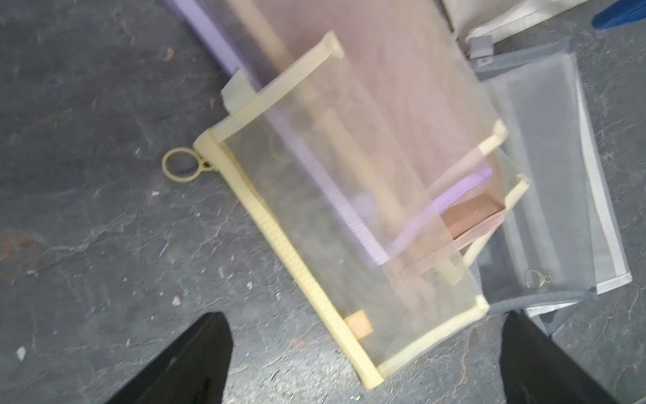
The yellow-edged pouch near column 343, row 298 — depth? Give it in m. Reply in plain English.

The yellow-edged pouch near column 343, row 298 lies at roughly 0.259 m from the camera.

Depth of the surface at column 344, row 368 from the viewer? Give it in m. Reply in plain English.

The range from the camera to the surface at column 344, row 368 is 0.257 m.

please estimate depth for the surface at column 218, row 36
Give it in m. Reply in plain English.

The surface at column 218, row 36 sits 0.222 m from the camera.

Please estimate how far the surface at column 218, row 36 lies from the yellow-edged pouch near column 343, row 298. Give it in m. Reply in plain English.

The segment joining the surface at column 218, row 36 and the yellow-edged pouch near column 343, row 298 has a length of 0.201 m.

